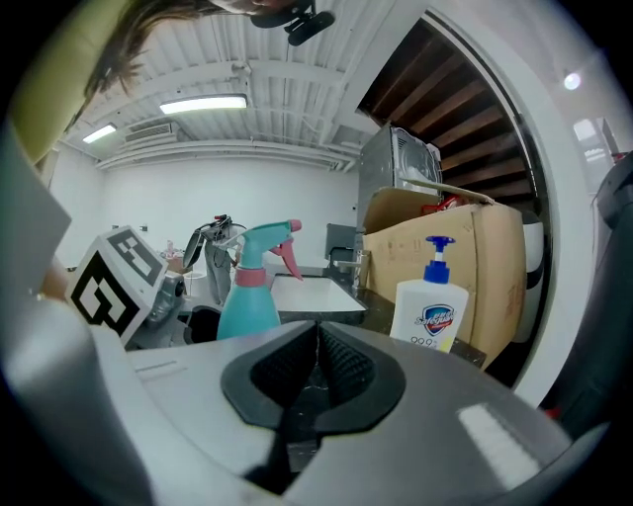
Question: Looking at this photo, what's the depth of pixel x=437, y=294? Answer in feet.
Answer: 0.4

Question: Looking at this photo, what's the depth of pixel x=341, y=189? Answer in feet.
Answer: 9.0

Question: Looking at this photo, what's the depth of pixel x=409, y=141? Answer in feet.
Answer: 2.8

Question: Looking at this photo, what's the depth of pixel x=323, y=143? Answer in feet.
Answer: 6.5

